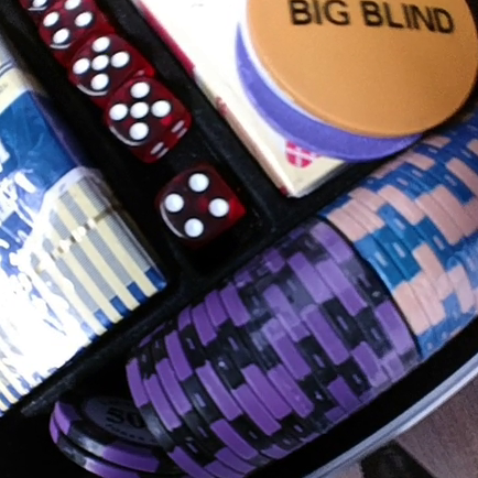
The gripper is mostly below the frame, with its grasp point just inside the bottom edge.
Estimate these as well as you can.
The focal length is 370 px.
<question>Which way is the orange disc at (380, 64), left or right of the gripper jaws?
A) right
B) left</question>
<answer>A</answer>
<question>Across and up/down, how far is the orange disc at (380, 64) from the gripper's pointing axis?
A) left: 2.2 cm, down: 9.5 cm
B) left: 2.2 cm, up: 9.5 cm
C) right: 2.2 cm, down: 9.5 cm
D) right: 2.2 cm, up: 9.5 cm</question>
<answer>D</answer>
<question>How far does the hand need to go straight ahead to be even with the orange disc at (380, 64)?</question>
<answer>0.6 cm</answer>
